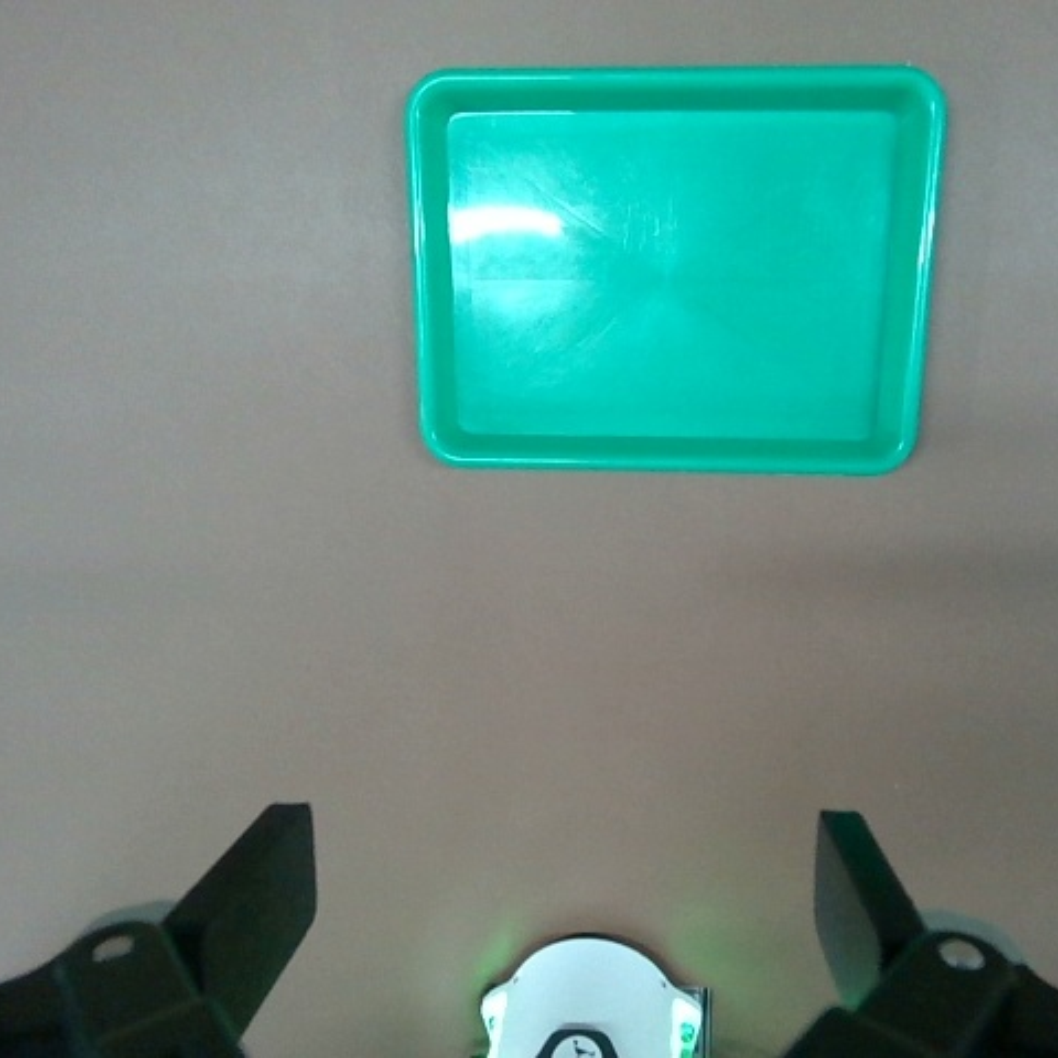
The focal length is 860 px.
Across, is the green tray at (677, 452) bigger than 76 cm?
No.
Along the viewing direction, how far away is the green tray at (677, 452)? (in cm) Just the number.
59.3
